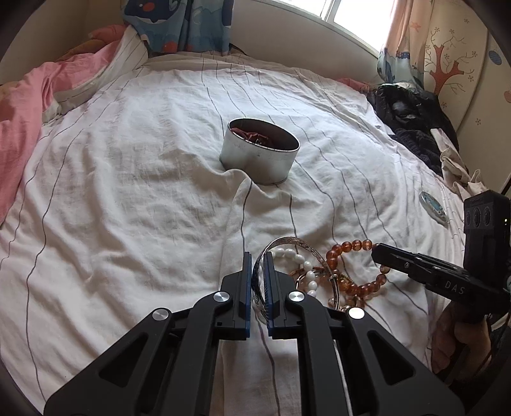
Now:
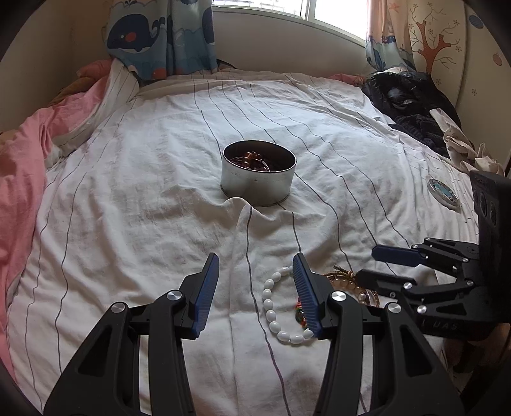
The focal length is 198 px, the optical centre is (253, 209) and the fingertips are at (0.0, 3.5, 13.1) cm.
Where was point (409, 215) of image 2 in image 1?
[400, 219]
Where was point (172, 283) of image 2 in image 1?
[161, 247]
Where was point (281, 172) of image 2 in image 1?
[284, 152]
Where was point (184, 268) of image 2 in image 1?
[175, 233]
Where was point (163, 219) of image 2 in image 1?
[158, 181]
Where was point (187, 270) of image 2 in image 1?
[178, 235]
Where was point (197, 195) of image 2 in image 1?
[197, 161]
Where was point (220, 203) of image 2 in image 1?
[219, 173]
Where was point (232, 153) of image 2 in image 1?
[236, 127]
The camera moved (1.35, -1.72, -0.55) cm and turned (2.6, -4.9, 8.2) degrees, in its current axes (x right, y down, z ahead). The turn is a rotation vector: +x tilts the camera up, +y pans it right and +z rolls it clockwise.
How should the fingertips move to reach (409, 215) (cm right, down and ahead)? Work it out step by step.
Match in image 1: (400, 219)
Lens distortion: too large to triangulate
Estimated depth: about 23.8 cm
Right of the camera: about 24.3 cm
Down from the camera: about 1.0 cm
From the fingertips = (right, down, depth) - fingertips = (24.3, 1.0, 23.8) - (0.0, 3.5, 13.1) = (24.3, -2.5, 10.7) cm
If I closed now, would that point be between the fingertips? no
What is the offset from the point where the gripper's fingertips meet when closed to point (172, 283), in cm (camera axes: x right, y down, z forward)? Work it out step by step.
Match in image 1: (161, 247)
Lens distortion: too large to triangulate
Estimated depth: about 14.7 cm
Right of the camera: about -6.8 cm
Down from the camera: about 6.2 cm
From the fingertips = (right, down, depth) - fingertips = (-6.8, 6.2, 14.7) - (0.0, 3.5, 13.1) = (-6.8, 2.7, 1.6) cm
If I closed now, would that point be between the fingertips? no
